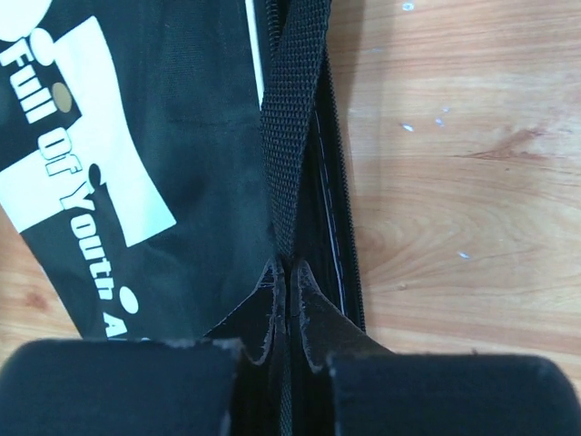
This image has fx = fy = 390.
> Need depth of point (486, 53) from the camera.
13.0 cm
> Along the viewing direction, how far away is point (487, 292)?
15.4 cm
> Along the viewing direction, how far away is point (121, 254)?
20.5 cm
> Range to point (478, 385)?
3.2 cm
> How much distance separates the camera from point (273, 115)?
14.5 cm
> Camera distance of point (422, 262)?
15.8 cm
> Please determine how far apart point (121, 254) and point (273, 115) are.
11.7 cm
